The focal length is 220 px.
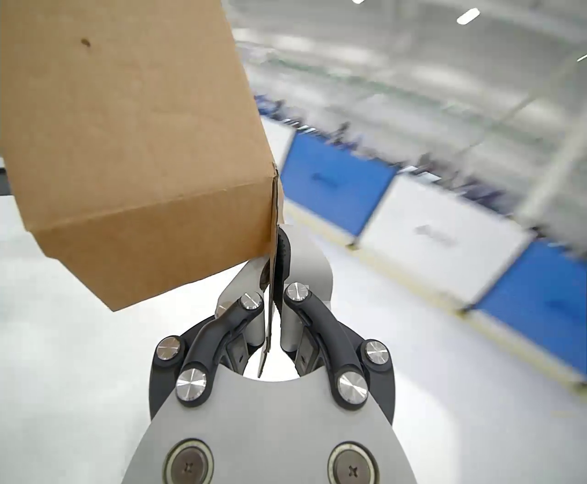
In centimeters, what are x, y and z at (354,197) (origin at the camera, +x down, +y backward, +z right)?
(-52.9, -278.2, 93.5)

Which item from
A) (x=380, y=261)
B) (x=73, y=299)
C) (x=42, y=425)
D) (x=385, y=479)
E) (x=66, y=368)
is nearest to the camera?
(x=385, y=479)

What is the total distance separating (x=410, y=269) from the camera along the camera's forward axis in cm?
257.1

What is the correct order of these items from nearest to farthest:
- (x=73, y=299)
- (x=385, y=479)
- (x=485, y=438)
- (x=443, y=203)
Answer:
(x=385, y=479) < (x=73, y=299) < (x=485, y=438) < (x=443, y=203)

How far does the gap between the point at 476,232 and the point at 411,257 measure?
27.29 inches

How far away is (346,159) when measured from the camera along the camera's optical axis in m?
2.753

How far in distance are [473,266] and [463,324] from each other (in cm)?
61.1

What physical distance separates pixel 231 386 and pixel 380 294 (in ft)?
7.523

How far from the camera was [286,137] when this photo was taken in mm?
3154

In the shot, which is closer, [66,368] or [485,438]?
[66,368]

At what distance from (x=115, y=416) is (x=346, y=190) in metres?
2.895

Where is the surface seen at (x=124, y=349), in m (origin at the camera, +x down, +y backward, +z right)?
(0.151, -0.303, -0.214)

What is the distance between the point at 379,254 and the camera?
2733mm

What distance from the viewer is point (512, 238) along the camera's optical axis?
1.979 meters

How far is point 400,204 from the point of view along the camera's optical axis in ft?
8.082

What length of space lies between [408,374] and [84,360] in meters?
1.686

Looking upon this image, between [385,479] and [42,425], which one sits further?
[42,425]

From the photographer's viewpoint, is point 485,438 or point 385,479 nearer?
point 385,479

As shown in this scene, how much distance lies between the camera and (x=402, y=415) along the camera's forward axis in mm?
355

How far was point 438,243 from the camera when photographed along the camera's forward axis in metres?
2.337

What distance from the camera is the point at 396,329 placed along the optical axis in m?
1.715

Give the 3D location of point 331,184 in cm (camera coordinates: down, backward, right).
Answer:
(-72.4, -292.5, 67.3)

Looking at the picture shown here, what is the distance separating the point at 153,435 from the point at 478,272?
302.8cm
